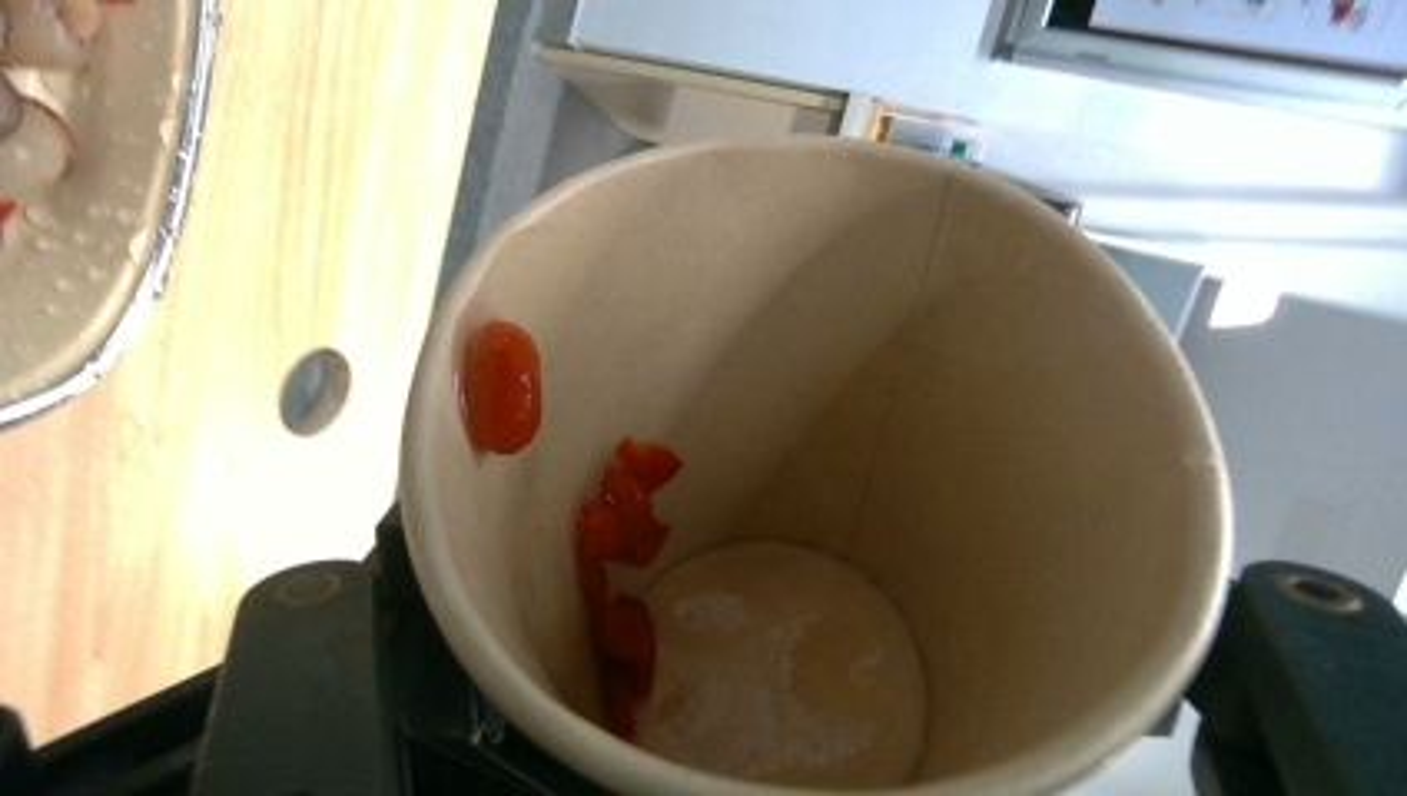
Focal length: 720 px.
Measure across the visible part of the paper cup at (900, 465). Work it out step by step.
True span ≈ 8.0 cm
Opposite edges: (403, 465), (1219, 465)
Span in the image = 1219 - 403 = 816 px
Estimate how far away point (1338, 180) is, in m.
1.219
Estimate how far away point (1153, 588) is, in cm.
7.1
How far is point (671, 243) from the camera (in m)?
0.112
